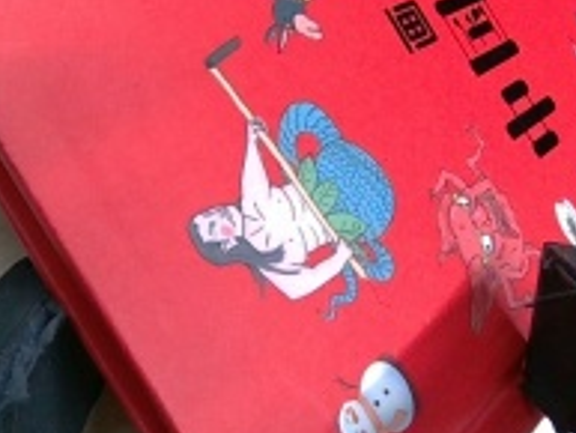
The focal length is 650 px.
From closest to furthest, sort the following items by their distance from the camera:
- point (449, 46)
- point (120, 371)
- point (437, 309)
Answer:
point (120, 371) < point (437, 309) < point (449, 46)

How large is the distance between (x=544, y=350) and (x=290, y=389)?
39 millimetres

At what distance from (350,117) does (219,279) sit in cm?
3.4

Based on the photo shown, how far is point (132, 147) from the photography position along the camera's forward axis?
7.9 centimetres

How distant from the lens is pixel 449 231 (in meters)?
0.10

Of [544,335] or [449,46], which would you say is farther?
[449,46]

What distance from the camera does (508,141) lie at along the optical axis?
11.5cm

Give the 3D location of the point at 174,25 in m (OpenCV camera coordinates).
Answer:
(-0.015, -0.026, 0.088)

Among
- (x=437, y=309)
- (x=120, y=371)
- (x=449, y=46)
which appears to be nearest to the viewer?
(x=120, y=371)

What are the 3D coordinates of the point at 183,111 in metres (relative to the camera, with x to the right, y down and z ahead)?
(-0.014, -0.013, 0.084)

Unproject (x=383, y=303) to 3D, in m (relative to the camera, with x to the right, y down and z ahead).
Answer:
(0.013, 0.012, 0.088)

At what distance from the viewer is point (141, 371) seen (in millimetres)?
70

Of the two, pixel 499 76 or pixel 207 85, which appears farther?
pixel 499 76

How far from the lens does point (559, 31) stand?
14.3 cm

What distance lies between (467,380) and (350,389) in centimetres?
1.9

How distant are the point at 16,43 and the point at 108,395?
5.2 cm

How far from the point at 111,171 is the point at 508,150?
0.228 feet

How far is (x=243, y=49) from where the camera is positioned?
92 mm

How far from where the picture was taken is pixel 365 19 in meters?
0.11

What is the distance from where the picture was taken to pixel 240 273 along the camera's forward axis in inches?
3.14

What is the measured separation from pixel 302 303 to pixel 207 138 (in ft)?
0.08

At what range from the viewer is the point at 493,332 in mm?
96
